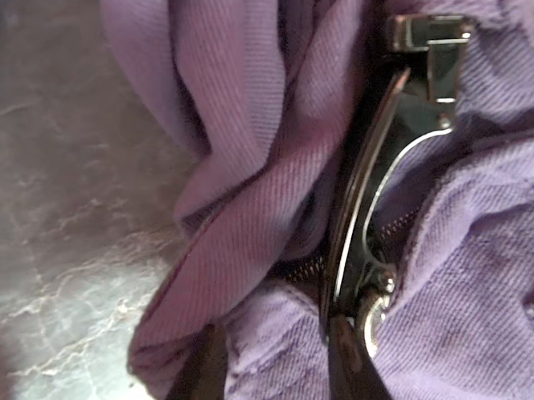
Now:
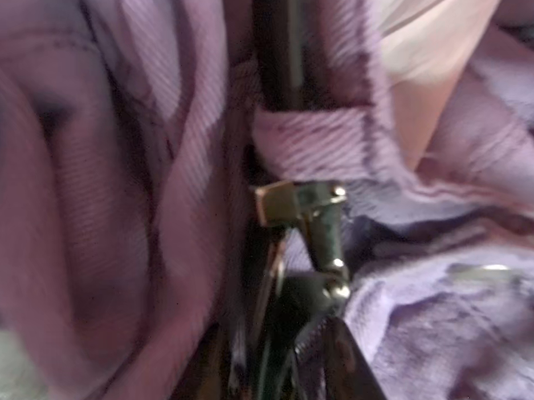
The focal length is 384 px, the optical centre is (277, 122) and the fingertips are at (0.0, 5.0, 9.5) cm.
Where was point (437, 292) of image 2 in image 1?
[528, 200]
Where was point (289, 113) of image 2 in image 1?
out of view
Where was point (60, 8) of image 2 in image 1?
out of view
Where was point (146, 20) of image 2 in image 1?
out of view
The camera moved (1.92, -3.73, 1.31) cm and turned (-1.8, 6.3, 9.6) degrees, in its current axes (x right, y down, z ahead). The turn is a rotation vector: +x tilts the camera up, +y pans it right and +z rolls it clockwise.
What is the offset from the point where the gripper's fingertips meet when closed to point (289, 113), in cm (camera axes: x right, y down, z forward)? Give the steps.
In image 1: out of view, so can't triangulate
Depth by eye ≈ 7.7 cm
Right of the camera = (x − centre x) × depth ÷ focal length = (289 − 277) × 7.7 ÷ 384 = 0.2 cm
Down from the camera = (y − centre y) × depth ÷ focal length = (113 − 122) × 7.7 ÷ 384 = -0.2 cm
From the fingertips = (right, down, depth) − fingertips = (0.2, -0.2, 7.7) − (0.0, 5.0, 9.5) = (0.2, -5.2, -1.8) cm
Is that point where the fingertips would close? no
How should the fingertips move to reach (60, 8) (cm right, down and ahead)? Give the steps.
In image 1: out of view, so can't triangulate
Depth by eye ≈ 8.0 cm
Right of the camera ≈ -4.5 cm
Down from the camera ≈ -2.2 cm
From the fingertips = (right, down, depth) − fingertips = (-4.5, -2.2, 8.0) − (0.0, 5.0, 9.5) = (-4.5, -7.2, -1.5) cm
Is that point where the fingertips would close? no
